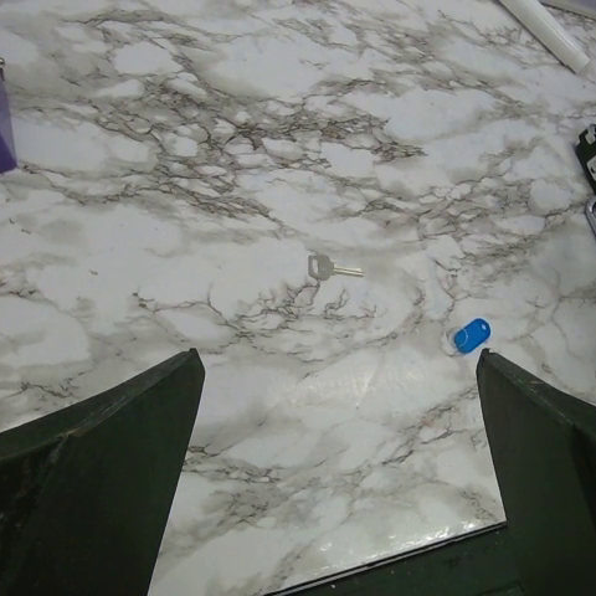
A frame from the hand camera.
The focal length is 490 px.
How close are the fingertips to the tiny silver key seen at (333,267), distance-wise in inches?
around 11.6 in
